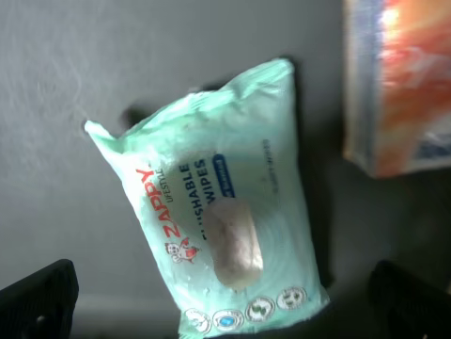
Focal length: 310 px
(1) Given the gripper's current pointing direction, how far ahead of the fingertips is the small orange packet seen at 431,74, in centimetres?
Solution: Around 3.7 centimetres.
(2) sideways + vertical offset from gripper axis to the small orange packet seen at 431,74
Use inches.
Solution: 2.9 inches right and 2.2 inches up.
